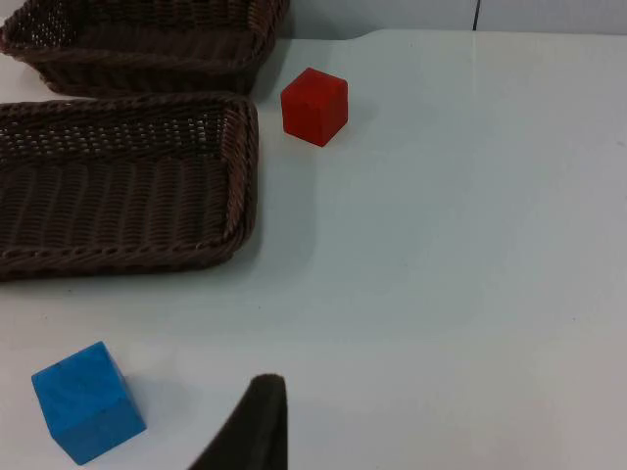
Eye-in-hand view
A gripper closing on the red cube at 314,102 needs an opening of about 7.2 cm.
